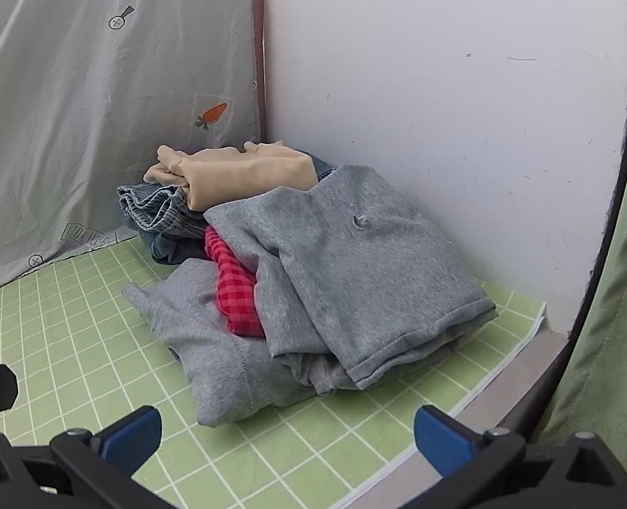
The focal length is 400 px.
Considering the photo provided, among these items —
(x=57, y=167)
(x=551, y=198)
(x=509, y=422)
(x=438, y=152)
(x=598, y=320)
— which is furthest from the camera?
(x=57, y=167)

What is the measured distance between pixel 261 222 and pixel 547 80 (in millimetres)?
345

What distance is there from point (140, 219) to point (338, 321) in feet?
1.05

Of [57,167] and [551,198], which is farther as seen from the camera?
[57,167]

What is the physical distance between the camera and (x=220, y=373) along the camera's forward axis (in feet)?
1.02

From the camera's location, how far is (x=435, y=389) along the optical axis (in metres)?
0.35

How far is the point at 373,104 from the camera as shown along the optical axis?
1.857 ft

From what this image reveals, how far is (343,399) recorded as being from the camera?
0.35 meters

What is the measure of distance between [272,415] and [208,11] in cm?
67.5

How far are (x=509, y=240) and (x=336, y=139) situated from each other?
340 millimetres

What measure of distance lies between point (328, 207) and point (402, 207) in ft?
0.28

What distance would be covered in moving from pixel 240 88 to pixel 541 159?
0.56m

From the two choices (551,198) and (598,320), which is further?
(551,198)

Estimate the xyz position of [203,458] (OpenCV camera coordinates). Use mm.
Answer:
(-92, 169, 291)

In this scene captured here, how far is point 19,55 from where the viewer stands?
48.2cm

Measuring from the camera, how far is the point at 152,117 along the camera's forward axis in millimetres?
650

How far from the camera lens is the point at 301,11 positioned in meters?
0.61

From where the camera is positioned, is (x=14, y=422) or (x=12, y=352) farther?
(x=12, y=352)

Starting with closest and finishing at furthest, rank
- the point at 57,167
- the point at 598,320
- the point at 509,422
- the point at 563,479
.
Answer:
the point at 563,479, the point at 598,320, the point at 509,422, the point at 57,167

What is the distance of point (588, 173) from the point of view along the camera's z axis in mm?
338

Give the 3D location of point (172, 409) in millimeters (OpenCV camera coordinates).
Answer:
(-135, 145, 340)

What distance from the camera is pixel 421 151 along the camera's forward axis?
1.718 feet

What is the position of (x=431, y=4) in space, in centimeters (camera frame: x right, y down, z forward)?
(15.1, -32.1, 41.5)
